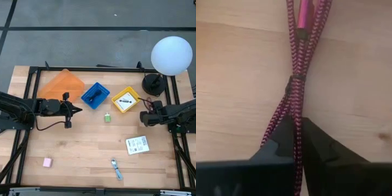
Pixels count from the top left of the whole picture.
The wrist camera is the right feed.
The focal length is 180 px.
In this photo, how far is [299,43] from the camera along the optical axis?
0.104 m

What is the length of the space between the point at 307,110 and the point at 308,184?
1.65 inches

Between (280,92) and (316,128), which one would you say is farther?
(280,92)

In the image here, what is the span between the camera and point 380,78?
110 millimetres

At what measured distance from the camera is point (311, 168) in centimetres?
7.7

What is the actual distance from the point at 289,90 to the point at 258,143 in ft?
0.123

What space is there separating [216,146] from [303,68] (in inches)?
2.77

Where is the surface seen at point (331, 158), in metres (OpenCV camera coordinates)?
(0.013, 0.021, 0.062)

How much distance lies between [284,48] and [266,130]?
5.2cm

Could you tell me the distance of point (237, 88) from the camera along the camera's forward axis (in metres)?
0.109

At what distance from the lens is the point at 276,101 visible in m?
0.109

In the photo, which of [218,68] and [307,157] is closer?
[307,157]

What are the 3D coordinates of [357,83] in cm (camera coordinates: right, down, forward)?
(3.8, -0.9, 11.0)

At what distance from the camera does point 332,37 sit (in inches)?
4.40

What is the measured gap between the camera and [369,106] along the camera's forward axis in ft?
0.357

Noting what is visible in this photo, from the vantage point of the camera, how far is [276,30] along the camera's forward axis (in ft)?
0.368
